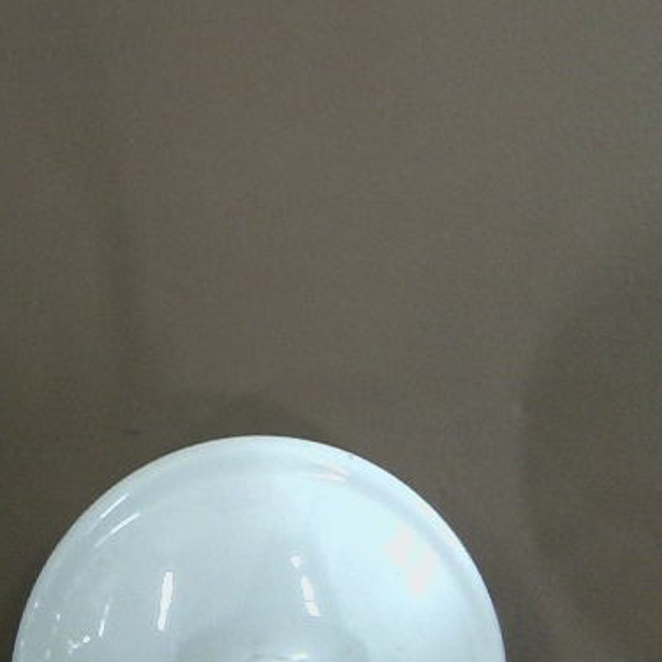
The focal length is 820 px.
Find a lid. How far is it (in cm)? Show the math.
Position in the image: (254, 576)
Endpoints: (43, 567), (476, 567)
Size in the image = 476 - 43 = 433 px
Real size ≈ 10.1 cm
Distance = focal length · real size / size in the image = 820 · 10.1 / 433 = 19.1 cm
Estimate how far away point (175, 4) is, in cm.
20.5
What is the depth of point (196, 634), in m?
0.18
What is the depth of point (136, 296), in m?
0.20
